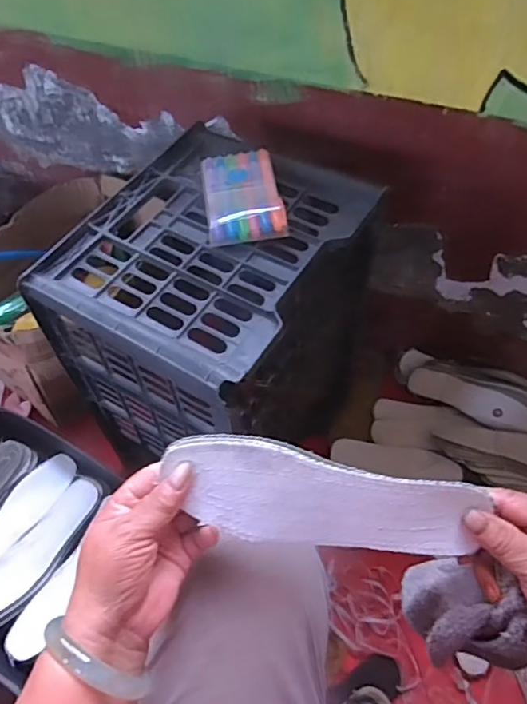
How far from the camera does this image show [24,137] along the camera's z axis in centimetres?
104.2

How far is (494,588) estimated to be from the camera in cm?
35.2

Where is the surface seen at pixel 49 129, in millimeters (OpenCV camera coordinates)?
(-402, -415, 1000)

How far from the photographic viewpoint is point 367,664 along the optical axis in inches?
29.08

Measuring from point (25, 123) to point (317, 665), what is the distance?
103.5 centimetres

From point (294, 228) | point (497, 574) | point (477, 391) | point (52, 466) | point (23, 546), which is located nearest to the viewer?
point (497, 574)

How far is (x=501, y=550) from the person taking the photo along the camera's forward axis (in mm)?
341

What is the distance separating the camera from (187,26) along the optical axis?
2.395 feet

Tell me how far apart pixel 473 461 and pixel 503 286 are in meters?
0.29

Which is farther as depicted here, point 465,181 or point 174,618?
point 465,181

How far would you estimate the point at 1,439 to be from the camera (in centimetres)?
81.7

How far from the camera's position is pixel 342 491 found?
0.35m

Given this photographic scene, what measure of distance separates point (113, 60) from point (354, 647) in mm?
942

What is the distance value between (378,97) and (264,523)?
1.863 feet

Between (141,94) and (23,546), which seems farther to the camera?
(141,94)

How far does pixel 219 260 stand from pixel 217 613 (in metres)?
0.36

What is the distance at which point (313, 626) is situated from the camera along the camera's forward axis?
1.361ft

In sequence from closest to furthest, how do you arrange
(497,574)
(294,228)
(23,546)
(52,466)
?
(497,574) → (294,228) → (23,546) → (52,466)

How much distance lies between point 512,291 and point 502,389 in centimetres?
17.5

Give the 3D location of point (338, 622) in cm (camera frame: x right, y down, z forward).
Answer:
(11.2, 40.3, 78.0)

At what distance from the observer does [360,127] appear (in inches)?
28.81

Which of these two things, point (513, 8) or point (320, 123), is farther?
point (320, 123)

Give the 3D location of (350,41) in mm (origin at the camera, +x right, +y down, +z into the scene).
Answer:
(103, -370, 663)
